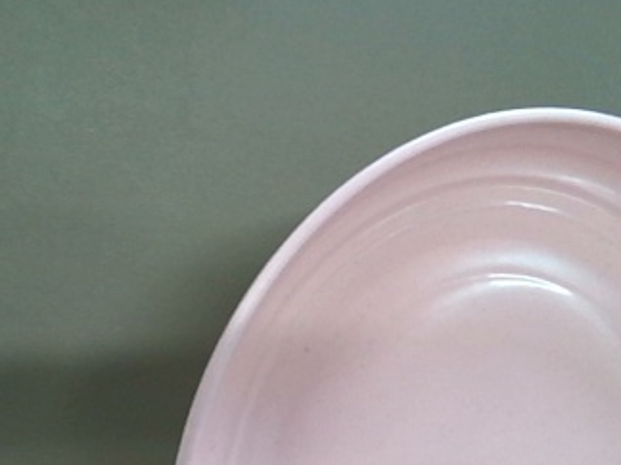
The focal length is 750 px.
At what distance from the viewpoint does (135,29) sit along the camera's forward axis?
0.851 ft

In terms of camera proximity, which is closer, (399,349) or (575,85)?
(399,349)

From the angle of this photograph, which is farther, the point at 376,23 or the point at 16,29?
the point at 376,23

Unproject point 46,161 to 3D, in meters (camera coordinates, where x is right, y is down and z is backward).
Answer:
(-0.091, -0.025, -0.249)

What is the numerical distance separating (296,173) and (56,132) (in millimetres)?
88

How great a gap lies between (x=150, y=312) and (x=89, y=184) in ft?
0.17

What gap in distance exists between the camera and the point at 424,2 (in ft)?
0.97

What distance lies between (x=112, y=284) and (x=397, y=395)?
0.373ft

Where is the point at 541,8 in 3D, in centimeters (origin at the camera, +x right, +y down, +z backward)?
(9.0, -8.9, -31.2)

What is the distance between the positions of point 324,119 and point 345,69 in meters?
0.02

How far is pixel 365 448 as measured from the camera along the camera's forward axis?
0.626 ft

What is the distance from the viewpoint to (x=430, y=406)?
0.652ft

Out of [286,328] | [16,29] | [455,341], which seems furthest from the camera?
[16,29]

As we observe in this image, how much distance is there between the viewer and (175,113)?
10.39 inches

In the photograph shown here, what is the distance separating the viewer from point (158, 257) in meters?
0.26

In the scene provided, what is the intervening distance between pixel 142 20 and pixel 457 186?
13.3 centimetres

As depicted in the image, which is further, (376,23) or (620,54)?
(620,54)

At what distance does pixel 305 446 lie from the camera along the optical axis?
7.24 inches

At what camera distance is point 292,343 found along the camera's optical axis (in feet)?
0.59

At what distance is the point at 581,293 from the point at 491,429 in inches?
1.77

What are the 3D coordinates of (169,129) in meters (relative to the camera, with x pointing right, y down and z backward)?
(-0.051, -0.037, -0.263)

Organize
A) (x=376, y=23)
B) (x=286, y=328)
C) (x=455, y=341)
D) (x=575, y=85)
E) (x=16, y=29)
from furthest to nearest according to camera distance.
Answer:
(x=575, y=85)
(x=376, y=23)
(x=16, y=29)
(x=455, y=341)
(x=286, y=328)

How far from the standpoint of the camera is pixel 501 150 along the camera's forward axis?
7.48 inches
